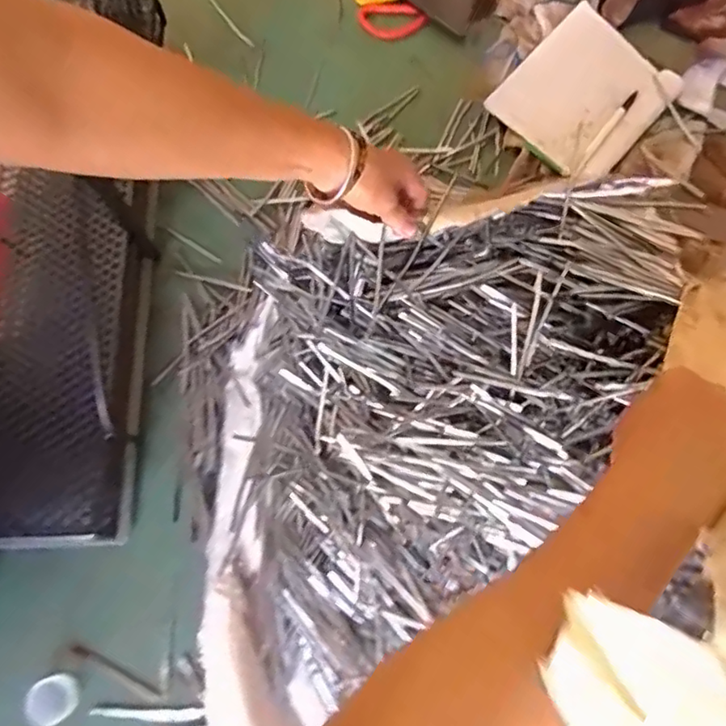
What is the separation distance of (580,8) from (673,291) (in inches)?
18.72

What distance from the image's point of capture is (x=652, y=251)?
0.508 meters

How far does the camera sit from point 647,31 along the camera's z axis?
80.8cm

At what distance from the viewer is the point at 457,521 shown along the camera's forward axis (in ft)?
1.695

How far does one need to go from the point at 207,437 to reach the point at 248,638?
0.202 meters

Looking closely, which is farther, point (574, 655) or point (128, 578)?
point (128, 578)

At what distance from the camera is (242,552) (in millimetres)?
602

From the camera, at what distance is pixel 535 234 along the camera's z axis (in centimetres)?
54.8

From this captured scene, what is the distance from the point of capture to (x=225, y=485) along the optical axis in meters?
0.622

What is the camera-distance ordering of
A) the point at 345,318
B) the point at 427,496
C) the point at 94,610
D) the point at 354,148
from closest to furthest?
the point at 354,148
the point at 427,496
the point at 345,318
the point at 94,610

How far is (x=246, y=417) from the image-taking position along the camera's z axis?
641 millimetres

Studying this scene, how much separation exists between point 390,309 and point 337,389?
92 millimetres

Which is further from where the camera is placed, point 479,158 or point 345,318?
point 479,158

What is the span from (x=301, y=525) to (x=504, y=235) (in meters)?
0.337

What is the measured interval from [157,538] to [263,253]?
0.370 metres

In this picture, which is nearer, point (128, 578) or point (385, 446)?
point (385, 446)

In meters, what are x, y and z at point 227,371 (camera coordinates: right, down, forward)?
(-0.146, 0.009, 0.645)

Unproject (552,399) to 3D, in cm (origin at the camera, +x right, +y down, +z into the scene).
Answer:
(16.2, 3.1, 50.7)

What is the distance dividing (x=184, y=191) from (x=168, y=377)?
9.18 inches

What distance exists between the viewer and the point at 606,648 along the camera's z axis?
0.749ft

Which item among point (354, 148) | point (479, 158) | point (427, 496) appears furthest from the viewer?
point (479, 158)

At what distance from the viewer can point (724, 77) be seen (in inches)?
29.83

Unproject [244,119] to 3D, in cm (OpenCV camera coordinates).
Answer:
(-8.0, -16.4, 39.9)
